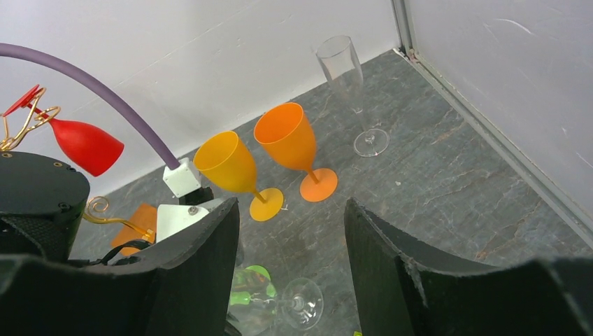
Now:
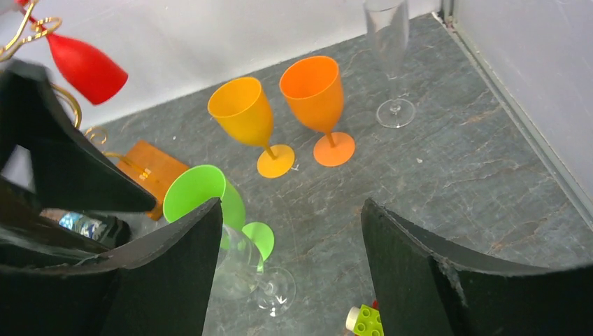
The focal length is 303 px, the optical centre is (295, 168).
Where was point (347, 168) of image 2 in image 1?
[333, 200]
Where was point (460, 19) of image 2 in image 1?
[420, 51]
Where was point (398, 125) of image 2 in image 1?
[375, 153]
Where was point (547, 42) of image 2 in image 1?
[489, 59]
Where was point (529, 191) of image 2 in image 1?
[504, 196]
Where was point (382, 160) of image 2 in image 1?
[364, 188]
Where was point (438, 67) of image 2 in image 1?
[404, 95]
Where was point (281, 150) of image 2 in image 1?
[270, 193]
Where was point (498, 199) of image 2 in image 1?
[476, 208]
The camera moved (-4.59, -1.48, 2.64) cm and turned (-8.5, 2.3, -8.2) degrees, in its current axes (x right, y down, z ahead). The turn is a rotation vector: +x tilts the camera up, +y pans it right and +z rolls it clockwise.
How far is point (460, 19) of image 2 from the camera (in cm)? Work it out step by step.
In image 1: (420, 51)
Lens distortion: small
Without the rotation = (420, 51) rotated by (8.5, -2.3, 8.2) degrees = (433, 18)
Parallax in x = 433 - 460 = -27 px
Pixels from centre = 433 - 295 = 138 px
Depth = (focal length × move right - pixels from centre × move ahead) / parallax = (303 × (-4.59) - 138 × 2.64) / (-27) = (-1390.77 - 364.32) / (-27) = -1755.09 / (-27) = 65.0 cm
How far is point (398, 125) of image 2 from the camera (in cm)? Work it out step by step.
In image 1: (375, 153)
Lens distortion: small
Without the rotation = (375, 153) rotated by (8.5, -2.3, 8.2) degrees = (368, 119)
Parallax in x = 368 - 398 = -30 px
Pixels from centre = 368 - 295 = 73 px
Depth = (focal length × move right - pixels from centre × move ahead) / parallax = (303 × (-4.59) - 73 × 2.64) / (-30) = (-1390.77 - 192.72) / (-30) = -1583.49 / (-30) = 52.8 cm
